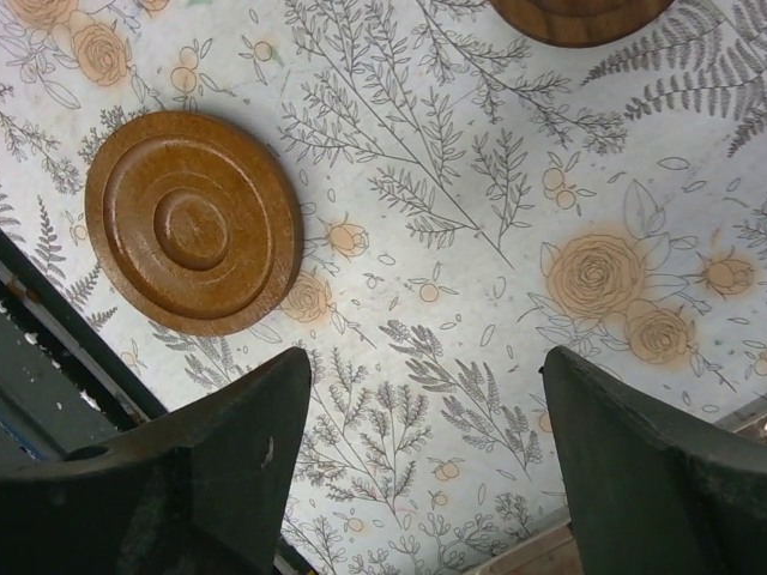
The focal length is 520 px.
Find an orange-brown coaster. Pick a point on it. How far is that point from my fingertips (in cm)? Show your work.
Where the fingertips would meet: pixel (426, 357), depth ≈ 14.9 cm
Orange-brown coaster: pixel (193, 212), depth ≈ 25.0 cm
Ahead = object depth - fingertip depth = 25.0 - 14.9 = 10.1 cm
Right of the fingertips ≈ -11.3 cm
Down from the fingertips ≈ -5.7 cm
Distance = √(ahead² + right² + down²) = √(10.1² + (-11.3)² + (-5.7)²) = 16.2 cm
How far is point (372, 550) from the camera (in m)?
0.302
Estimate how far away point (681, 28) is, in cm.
20.2
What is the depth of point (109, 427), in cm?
30.5
